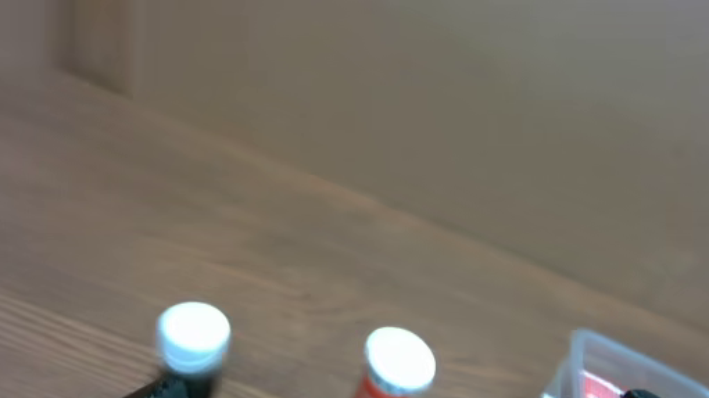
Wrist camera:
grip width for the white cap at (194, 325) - 32 mm.
